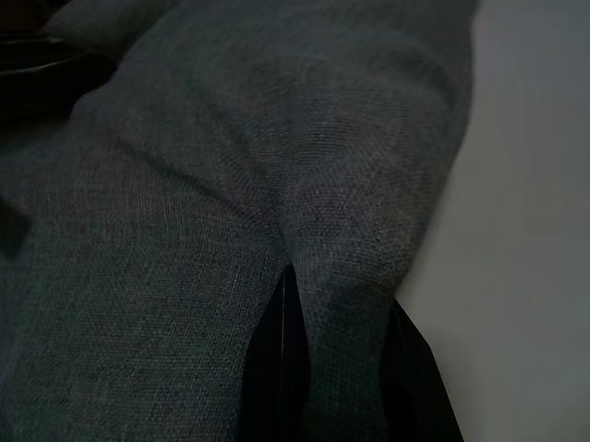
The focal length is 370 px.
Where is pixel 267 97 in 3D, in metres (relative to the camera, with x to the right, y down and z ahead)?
(-0.008, -0.037, 0.117)

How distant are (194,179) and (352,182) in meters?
0.055

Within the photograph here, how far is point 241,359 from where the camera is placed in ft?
0.295

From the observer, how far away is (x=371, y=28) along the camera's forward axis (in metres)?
0.127

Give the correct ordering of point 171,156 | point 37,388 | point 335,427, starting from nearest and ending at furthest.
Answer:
1. point 335,427
2. point 37,388
3. point 171,156

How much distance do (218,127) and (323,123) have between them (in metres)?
0.039

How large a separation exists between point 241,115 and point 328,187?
0.050 metres

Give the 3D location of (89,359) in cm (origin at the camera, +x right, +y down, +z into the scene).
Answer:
(-5.0, 3.5, 9.1)

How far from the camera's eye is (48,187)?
0.382ft

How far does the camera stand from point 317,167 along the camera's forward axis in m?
0.088

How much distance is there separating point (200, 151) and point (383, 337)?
0.080m

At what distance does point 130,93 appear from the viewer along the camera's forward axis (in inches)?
5.34

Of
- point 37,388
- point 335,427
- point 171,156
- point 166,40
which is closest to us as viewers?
point 335,427

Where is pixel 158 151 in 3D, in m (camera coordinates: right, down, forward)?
(-0.044, -0.021, 0.121)

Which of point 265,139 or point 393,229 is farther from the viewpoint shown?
point 265,139

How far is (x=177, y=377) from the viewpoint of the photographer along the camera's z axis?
0.087 meters

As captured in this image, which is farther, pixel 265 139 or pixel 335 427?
pixel 265 139

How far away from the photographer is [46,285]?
0.103 metres

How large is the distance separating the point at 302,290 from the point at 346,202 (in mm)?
20

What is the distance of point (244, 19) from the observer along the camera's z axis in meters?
0.135

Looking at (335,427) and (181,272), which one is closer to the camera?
(335,427)

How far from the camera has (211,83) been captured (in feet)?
0.417

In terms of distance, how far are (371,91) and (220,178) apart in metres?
0.051
